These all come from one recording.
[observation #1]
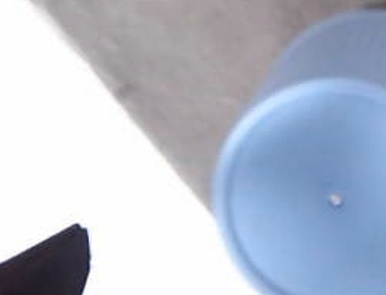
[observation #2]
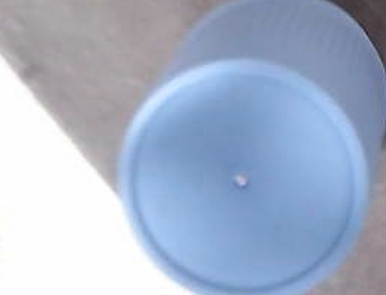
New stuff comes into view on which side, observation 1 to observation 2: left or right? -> Right.
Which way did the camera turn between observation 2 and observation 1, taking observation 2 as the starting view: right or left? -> Left.
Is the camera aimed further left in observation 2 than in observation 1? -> No.
